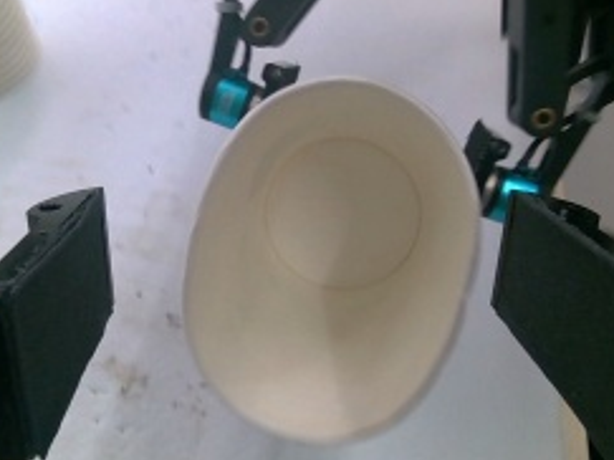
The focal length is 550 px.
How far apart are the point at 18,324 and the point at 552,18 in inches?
5.10

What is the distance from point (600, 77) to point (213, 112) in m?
0.10

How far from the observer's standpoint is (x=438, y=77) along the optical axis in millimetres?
309

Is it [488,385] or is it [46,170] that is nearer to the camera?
[488,385]

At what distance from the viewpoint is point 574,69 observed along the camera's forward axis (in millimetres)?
139

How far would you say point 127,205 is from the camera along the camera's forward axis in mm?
256

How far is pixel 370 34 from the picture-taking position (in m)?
0.32

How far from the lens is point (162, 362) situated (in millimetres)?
224

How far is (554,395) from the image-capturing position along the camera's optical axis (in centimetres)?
23.0

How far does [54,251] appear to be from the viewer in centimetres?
7.7

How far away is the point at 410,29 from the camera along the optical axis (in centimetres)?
32.6

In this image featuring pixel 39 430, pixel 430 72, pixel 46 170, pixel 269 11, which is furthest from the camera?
pixel 430 72

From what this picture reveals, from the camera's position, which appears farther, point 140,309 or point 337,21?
point 337,21

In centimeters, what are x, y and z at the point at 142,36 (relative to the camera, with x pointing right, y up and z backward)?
(-9.6, 11.3, -31.0)

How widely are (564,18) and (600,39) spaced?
0.01m

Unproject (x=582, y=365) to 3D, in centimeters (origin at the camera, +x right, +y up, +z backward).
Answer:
(4.2, -2.0, -8.8)

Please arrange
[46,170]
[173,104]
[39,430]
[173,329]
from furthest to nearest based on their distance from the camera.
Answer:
[173,104], [46,170], [173,329], [39,430]

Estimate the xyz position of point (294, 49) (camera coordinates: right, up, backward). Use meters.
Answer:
(-0.008, 0.103, -0.312)

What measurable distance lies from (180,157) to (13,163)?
0.278ft

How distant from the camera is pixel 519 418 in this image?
0.738 ft

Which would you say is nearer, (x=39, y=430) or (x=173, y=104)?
(x=39, y=430)

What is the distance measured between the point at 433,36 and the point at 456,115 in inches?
2.30

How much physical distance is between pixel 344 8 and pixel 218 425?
9.73 inches
